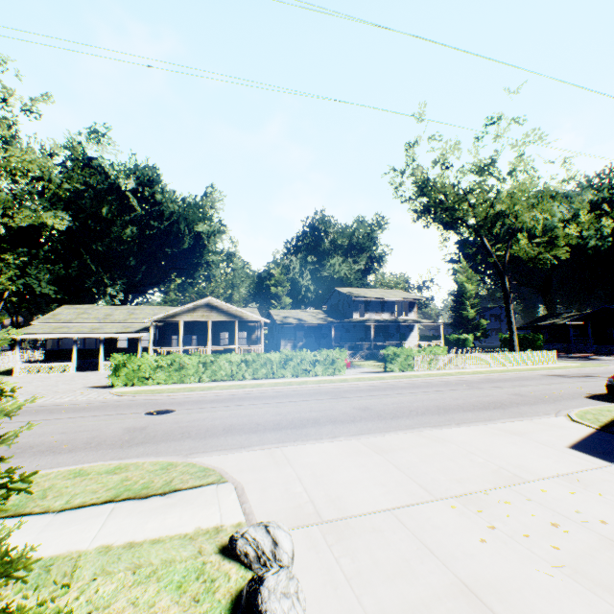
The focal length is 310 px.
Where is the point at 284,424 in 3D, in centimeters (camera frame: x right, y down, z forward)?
(-74, 384, 1002)

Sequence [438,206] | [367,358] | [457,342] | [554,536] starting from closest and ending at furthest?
1. [554,536]
2. [438,206]
3. [367,358]
4. [457,342]

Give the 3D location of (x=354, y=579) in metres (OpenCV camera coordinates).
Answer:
(0.56, 3.22, 3.62)

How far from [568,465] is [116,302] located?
204 feet

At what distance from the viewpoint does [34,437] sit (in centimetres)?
901

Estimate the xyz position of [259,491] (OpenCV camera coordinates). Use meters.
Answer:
(-0.87, 3.39, 5.63)

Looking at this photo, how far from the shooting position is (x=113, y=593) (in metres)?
3.48

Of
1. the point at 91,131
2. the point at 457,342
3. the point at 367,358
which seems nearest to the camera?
the point at 367,358

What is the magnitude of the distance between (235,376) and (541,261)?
97.0 ft

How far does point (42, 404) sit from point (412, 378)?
63.9 ft

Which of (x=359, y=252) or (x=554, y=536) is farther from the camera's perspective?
(x=359, y=252)

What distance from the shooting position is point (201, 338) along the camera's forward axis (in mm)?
32500

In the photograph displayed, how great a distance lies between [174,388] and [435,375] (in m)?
16.6

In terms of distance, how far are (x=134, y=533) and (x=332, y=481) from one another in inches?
133

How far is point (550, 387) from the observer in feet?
53.8

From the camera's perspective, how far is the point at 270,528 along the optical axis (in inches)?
158

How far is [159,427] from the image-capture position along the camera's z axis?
392 inches

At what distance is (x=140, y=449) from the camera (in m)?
7.96

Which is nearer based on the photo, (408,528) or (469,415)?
(408,528)

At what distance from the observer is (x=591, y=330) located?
161ft

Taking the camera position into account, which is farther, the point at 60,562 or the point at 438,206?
the point at 438,206

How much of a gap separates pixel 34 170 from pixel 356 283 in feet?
157

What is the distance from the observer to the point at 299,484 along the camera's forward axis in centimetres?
587
